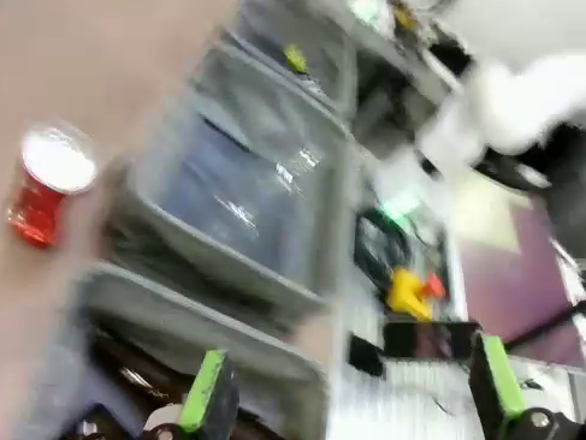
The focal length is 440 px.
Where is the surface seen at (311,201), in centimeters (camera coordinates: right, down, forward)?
(2.4, -2.5, 57.7)

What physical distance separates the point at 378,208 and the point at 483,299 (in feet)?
1.002

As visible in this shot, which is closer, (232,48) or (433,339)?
(232,48)

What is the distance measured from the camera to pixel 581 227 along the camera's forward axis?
9.020ft

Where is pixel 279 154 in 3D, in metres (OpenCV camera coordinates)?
(-0.018, -0.090, 0.590)

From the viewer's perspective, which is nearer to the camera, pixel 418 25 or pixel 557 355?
pixel 557 355

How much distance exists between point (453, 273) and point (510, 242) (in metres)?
0.230

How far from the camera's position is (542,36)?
9.657ft

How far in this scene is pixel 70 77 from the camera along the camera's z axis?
1.553 ft

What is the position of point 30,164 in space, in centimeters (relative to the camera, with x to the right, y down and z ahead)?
(-18.1, -4.0, 26.2)

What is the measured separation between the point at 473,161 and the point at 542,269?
0.383 meters

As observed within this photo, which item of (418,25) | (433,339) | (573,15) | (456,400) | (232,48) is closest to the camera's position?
(232,48)

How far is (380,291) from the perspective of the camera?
0.803 meters

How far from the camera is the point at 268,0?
0.760 meters

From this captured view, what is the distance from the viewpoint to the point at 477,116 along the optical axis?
2.418ft

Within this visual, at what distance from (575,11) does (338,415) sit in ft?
11.949

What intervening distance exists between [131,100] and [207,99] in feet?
0.328

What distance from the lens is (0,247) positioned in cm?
32.7

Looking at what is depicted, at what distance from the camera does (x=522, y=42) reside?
3.028m

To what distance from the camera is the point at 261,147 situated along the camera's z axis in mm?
579

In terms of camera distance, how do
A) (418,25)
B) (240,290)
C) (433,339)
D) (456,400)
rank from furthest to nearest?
1. (418,25)
2. (456,400)
3. (433,339)
4. (240,290)

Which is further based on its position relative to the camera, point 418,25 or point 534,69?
point 418,25

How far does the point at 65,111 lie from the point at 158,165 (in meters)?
0.132
